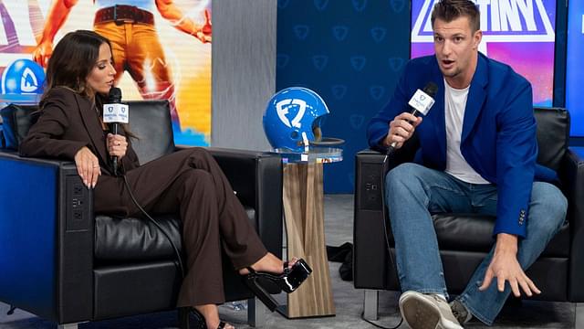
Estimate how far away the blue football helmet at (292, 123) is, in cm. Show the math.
Endpoints: (264, 112), (329, 112)
True size ≈ 23.2 cm
Size in pixels = 329 - 264 = 65 px
Focal length ≈ 920 px
Distance from the camera = focal length · true size / size in pixels = 920 · 23.2 / 65 = 328.4 cm
